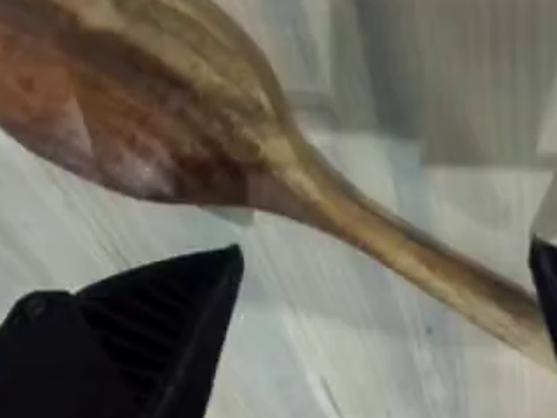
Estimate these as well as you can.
1. Is the spot at pixel 293,61 in excess of 10 inches from the lens?
no
2. Which sits in front relative to the camera, the spot at pixel 141,4 or the spot at pixel 176,241?
the spot at pixel 141,4
3. Do you think the spot at pixel 394,404 or the spoon seen at 162,107 is closer to the camera?
the spoon seen at 162,107
4. what is distance of the spot at pixel 322,298 to the camera
[inches]
about 9.6 inches
5. Does the spot at pixel 68,26 fall at a range of less than 3.5 inches from the camera?
no
6. The spot at pixel 127,202 is how far from the camera? [inches]
about 8.7 inches
7. Using depth, how far is the spoon seen at 162,107 from the spot at pixel 176,241? [inches]
about 2.7 inches
